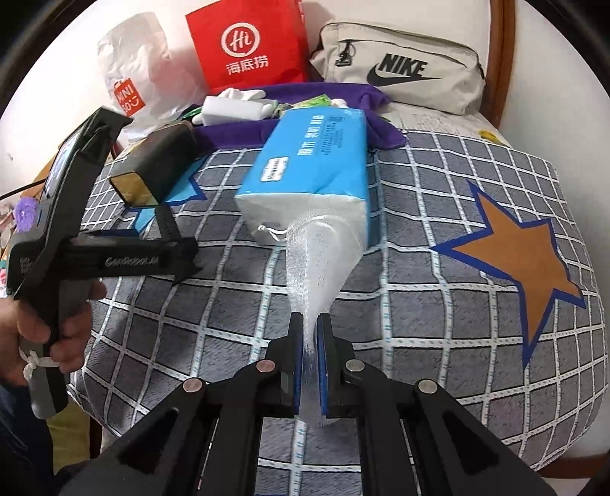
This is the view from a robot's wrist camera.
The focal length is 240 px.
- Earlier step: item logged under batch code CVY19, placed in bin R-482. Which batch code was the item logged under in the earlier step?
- The item was logged under batch code CVY19.
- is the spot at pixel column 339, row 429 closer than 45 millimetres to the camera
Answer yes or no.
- no
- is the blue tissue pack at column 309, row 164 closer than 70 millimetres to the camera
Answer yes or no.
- no
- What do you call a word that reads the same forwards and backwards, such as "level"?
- A word that reads the same in both directions is called a palindrome.
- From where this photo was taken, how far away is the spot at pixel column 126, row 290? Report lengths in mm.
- The range from the camera to the spot at pixel column 126, row 290 is 180 millimetres.
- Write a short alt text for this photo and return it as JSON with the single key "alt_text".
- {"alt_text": "Gripper jaws holding the clear wrapper end of a packet on a checked, star-patterned cloth, with bags behind it"}
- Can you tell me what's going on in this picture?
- A black gripper has its jaws at the clear plastic end of a blue and white packet on a grey checked cloth, while a hand holds another black device at the left and several bags sit at the back.
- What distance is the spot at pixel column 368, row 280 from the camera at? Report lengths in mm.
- The spot at pixel column 368, row 280 appears at a camera distance of 159 millimetres.
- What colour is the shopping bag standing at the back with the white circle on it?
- Bright red
